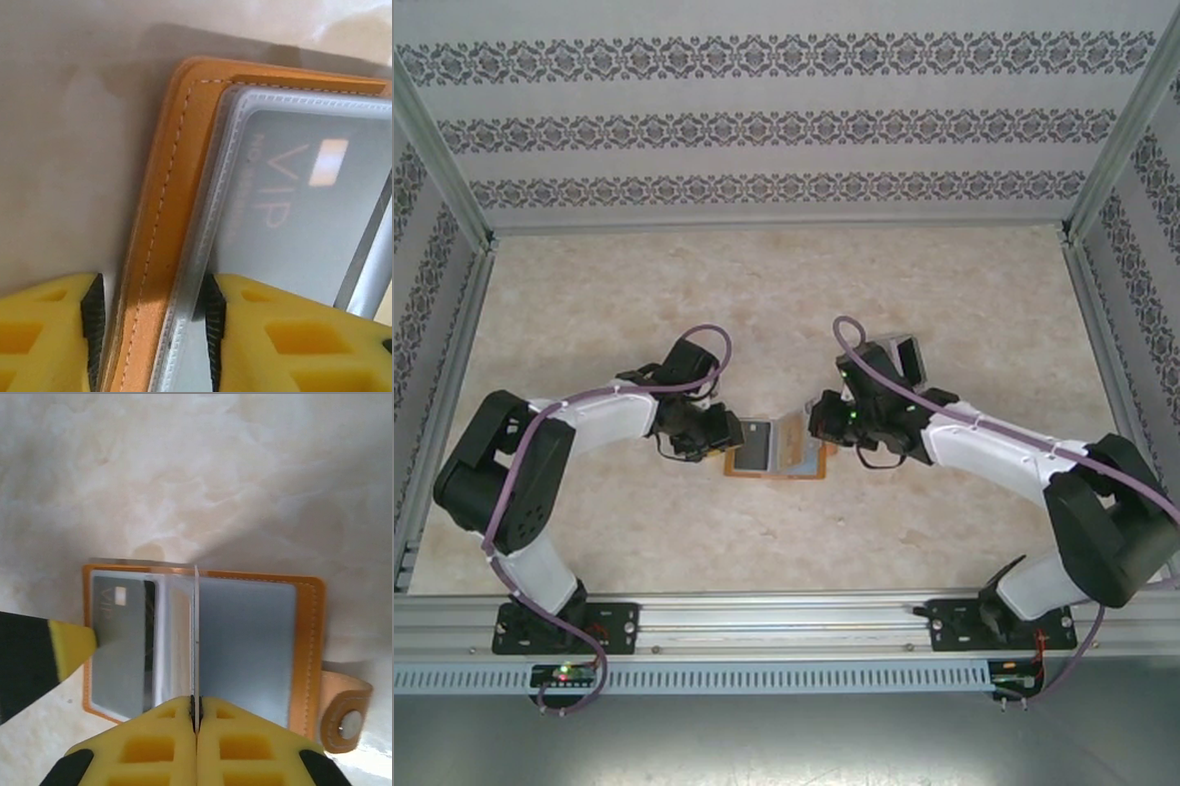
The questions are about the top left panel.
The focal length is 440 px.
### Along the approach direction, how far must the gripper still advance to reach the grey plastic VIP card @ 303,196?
It's 1.5cm.

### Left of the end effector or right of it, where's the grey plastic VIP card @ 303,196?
The grey plastic VIP card @ 303,196? right.

